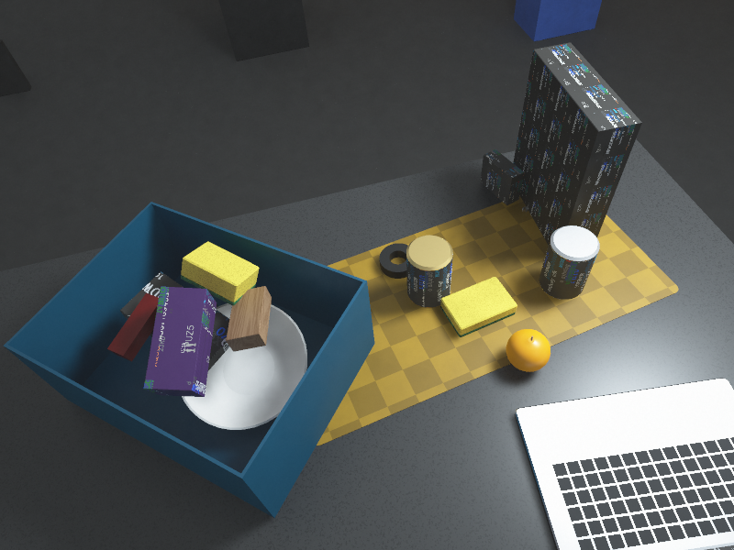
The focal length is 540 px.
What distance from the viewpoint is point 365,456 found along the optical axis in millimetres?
770

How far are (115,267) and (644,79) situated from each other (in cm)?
242.5

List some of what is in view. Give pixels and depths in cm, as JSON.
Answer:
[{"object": "sponge", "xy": [219, 272], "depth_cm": 77.1}, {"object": "box", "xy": [571, 141], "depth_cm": 81.7}, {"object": "can", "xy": [568, 261], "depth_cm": 82.8}, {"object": "block", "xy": [250, 320], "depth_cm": 75.7}]

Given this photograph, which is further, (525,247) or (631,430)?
(525,247)

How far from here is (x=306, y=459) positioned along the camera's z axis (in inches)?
30.20

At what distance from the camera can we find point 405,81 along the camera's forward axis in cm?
254.7

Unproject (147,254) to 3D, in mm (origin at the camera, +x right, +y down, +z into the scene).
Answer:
(-371, -35, 908)

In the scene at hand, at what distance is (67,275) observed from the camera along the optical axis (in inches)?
40.44

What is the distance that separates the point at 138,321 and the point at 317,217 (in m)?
0.42

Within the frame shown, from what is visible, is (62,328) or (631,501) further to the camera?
(62,328)

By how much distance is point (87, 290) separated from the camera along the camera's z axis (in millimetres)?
820

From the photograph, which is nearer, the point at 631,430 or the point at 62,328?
the point at 631,430

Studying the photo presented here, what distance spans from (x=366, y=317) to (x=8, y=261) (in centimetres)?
181.5

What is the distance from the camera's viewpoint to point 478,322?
0.86 meters

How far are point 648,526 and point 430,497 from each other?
27.2cm

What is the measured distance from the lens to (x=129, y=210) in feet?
7.02

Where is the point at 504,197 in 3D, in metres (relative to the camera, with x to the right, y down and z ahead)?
(0.266, -0.151, 1.045)

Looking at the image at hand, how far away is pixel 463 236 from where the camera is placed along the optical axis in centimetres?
100.9
